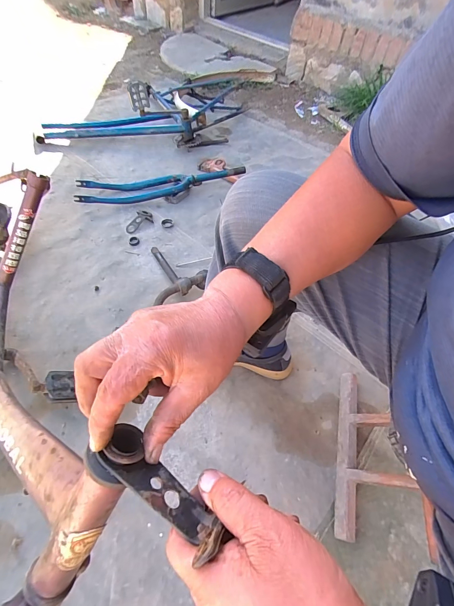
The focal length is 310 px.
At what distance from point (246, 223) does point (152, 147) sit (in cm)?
111.1

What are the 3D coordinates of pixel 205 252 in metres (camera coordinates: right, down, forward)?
(-0.067, -0.155, 0.952)

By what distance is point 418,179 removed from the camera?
9.77 inches

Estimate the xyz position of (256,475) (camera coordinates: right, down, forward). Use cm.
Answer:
(6.0, 34.9, 62.7)

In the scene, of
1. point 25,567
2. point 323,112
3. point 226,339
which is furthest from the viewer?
point 323,112

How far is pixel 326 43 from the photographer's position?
149.6cm

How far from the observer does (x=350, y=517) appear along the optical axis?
0.568 meters

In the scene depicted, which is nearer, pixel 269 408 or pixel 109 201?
pixel 269 408

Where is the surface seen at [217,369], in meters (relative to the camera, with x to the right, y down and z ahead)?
(-0.007, 0.050, 0.232)

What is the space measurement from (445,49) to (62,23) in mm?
2830

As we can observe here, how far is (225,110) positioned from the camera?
59.49 inches

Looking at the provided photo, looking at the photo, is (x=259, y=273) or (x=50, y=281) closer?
(x=259, y=273)

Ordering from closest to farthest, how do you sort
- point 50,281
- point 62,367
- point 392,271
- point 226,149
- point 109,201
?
point 392,271, point 62,367, point 50,281, point 109,201, point 226,149

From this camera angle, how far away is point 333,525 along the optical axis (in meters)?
0.580

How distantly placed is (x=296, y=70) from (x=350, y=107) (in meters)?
0.451

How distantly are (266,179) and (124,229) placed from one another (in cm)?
74.8

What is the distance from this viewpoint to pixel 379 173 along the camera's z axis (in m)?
0.261

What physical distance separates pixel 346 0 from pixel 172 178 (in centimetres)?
111.4

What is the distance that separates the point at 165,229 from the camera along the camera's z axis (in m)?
1.038

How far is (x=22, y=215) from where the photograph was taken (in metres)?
0.569

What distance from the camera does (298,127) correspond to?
1446mm

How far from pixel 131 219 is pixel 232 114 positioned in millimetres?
862

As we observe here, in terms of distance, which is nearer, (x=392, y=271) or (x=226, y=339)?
(x=226, y=339)
